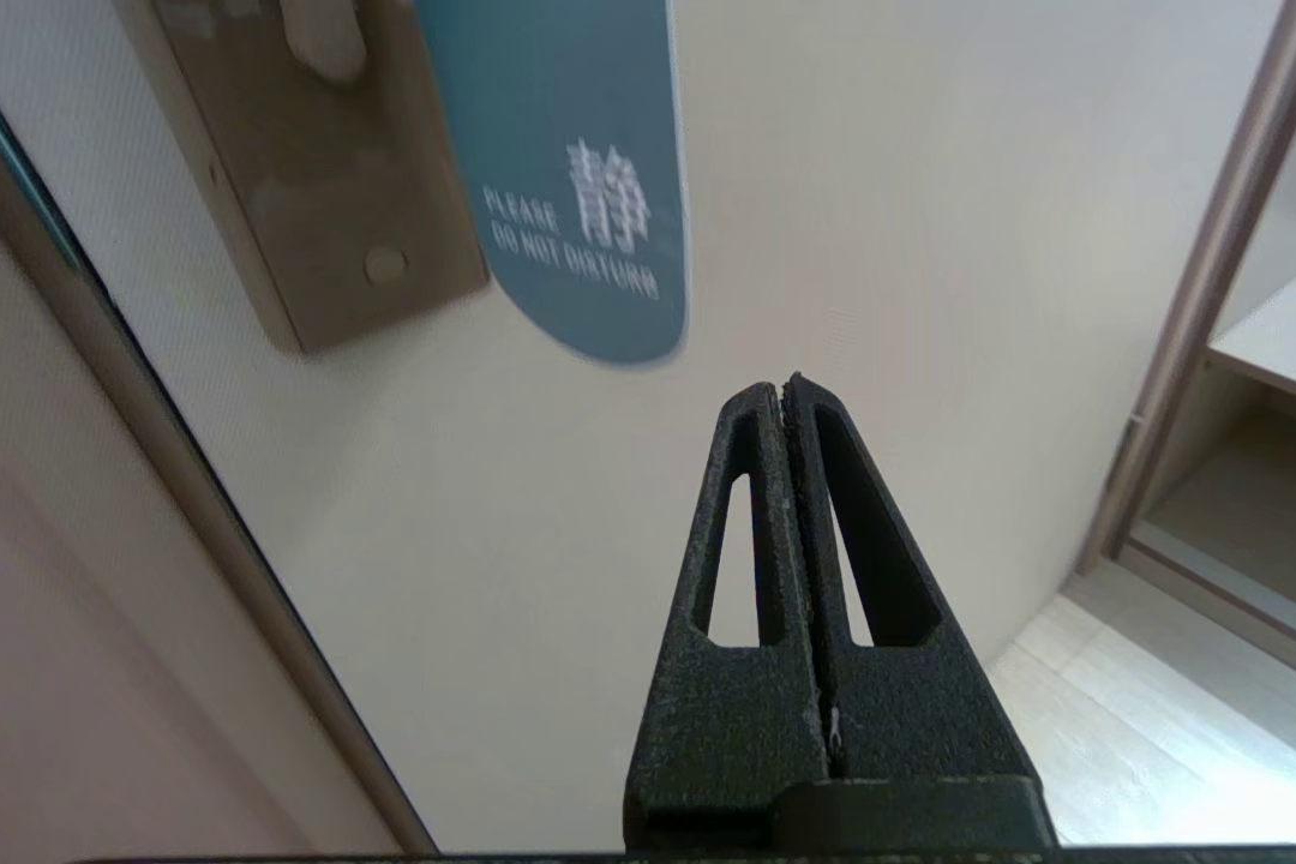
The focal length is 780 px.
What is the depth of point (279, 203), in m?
0.222
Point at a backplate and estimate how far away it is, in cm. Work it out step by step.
Pixel: (311, 180)
Endpoints: (199, 187), (437, 97)
Apparent span = √((437 − 199)² + (187 − 97)²) = 254 px
True span ≈ 7.1 cm
Distance from the camera = focal length × true span / apparent span = 780 × 7.1 / 254 = 21.8 cm
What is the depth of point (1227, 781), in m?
0.953
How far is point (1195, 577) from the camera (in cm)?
112.2
